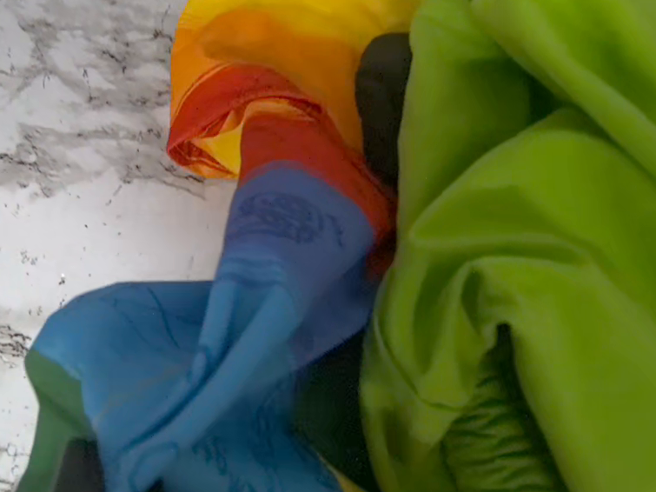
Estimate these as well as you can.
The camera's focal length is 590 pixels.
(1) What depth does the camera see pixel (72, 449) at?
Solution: The depth is 87 millimeters.
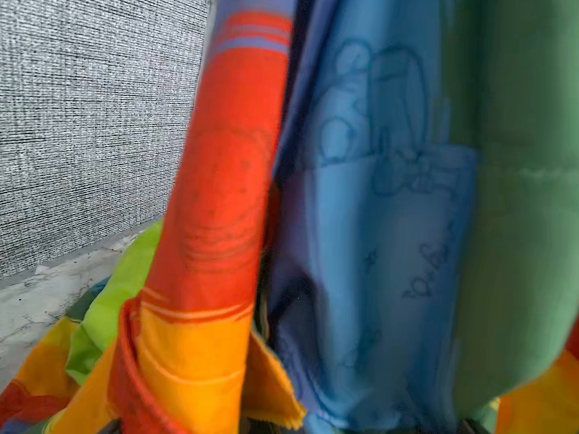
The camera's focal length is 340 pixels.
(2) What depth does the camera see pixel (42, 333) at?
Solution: The depth is 430 millimeters.
